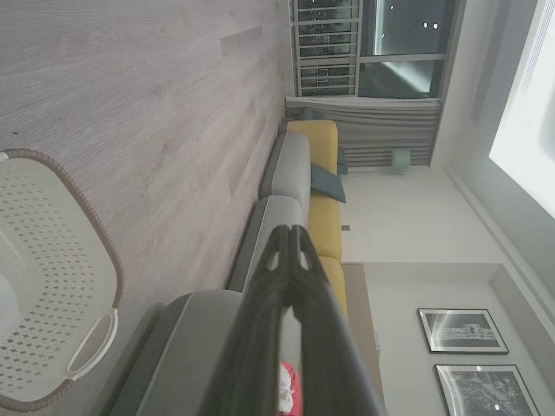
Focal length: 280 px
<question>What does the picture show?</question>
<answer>A sideways view of a living room with a grey and yellow sofa, a wood-look floor, a pale basket, framed pictures and a curtained window, with a dark gripper in front.</answer>
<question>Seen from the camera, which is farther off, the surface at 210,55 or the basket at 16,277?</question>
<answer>the surface at 210,55</answer>
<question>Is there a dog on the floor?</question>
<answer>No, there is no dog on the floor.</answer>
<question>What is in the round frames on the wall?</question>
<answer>The frames are rectangular, with black-and-white pictures.</answer>
